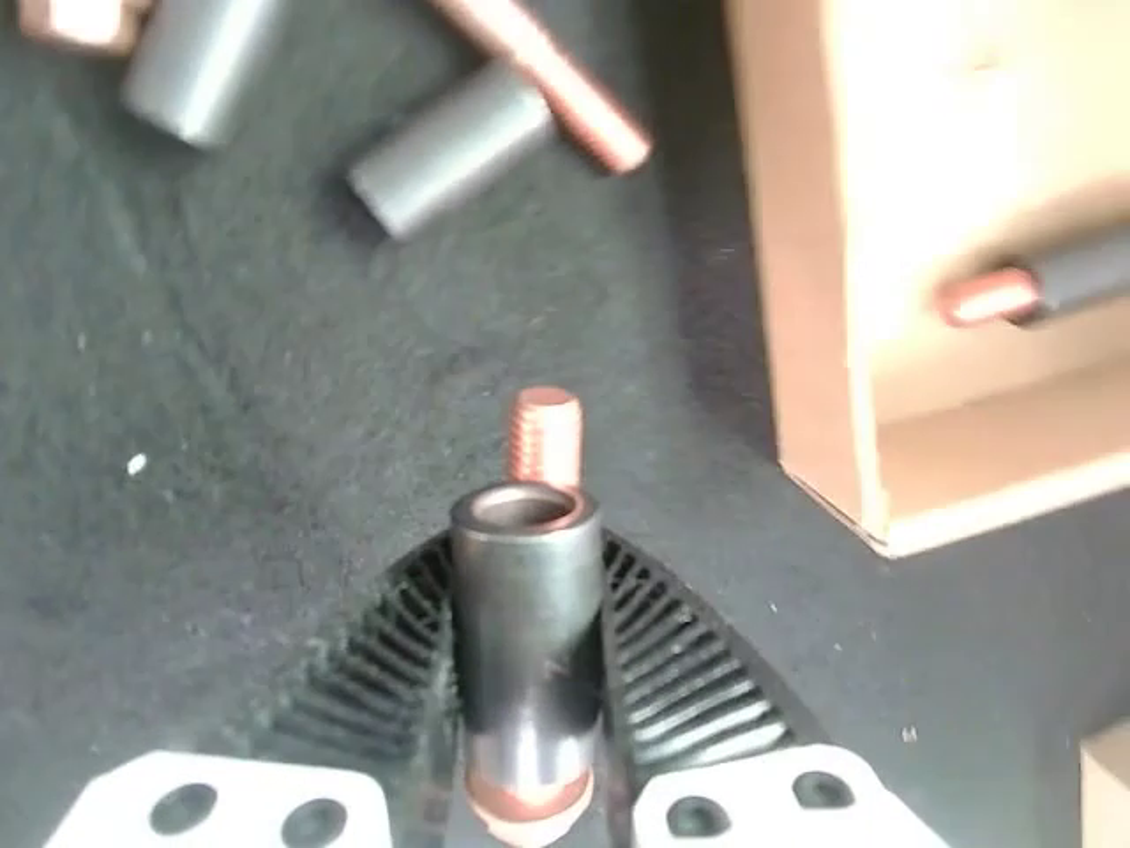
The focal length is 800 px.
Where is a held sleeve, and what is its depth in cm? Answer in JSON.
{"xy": [525, 656], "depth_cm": 10.0}
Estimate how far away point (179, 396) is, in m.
0.174
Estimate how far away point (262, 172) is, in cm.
17.0
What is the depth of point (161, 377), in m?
0.172
